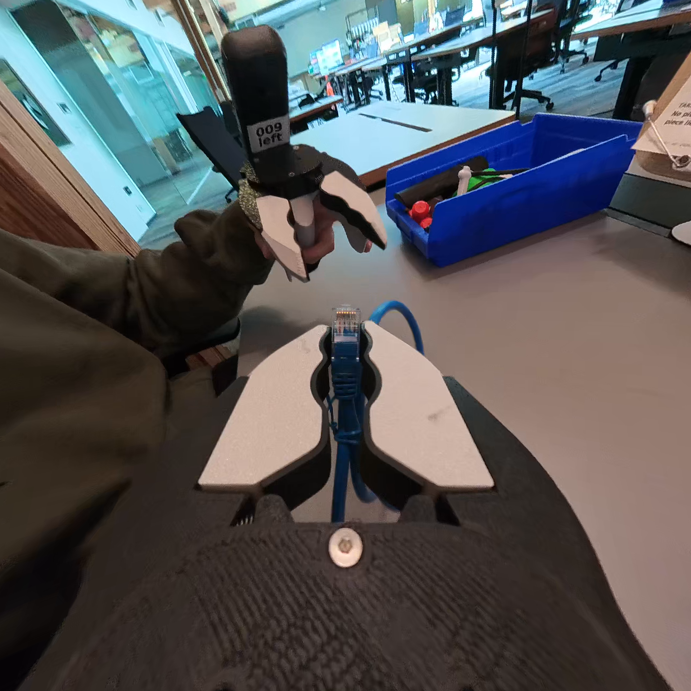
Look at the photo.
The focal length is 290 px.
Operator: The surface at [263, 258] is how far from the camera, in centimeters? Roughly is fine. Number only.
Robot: 38
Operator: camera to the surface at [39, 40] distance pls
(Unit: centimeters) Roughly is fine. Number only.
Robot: 346
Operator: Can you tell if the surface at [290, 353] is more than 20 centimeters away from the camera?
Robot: Nope
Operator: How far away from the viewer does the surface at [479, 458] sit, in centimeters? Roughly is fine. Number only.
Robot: 7
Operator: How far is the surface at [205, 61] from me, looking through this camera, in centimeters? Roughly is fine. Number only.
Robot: 378
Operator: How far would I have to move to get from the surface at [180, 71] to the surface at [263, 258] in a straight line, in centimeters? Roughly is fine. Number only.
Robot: 704
